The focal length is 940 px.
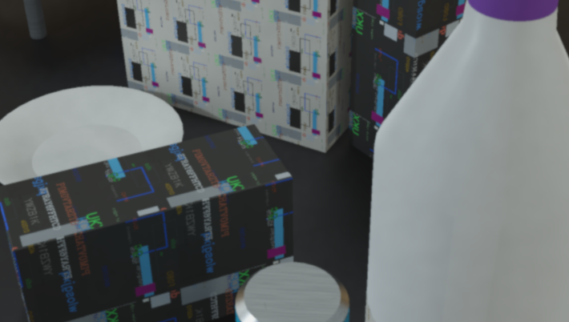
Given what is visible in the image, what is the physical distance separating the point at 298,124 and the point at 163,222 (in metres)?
0.23

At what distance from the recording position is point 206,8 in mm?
738

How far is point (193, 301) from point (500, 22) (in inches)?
13.28

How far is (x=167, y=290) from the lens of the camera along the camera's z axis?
580 millimetres

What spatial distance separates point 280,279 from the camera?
1.467ft

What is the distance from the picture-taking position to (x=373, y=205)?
0.37 m

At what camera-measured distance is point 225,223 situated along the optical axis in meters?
0.57

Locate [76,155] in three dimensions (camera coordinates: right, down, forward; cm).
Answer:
(-16.7, -0.4, 75.3)

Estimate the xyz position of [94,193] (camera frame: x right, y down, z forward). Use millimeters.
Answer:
(-113, 19, 558)

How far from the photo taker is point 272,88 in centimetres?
74.8

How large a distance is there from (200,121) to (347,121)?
4.88 inches

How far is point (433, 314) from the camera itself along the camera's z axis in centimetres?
36.0

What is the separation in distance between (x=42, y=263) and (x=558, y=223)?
0.31 meters

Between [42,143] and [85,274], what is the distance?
9.74 inches

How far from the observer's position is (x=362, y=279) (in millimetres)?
640

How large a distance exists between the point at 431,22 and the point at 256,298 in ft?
0.97

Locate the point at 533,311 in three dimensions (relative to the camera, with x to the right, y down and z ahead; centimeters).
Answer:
(9.2, 5.6, 35.2)

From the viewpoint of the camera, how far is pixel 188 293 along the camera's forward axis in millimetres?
589
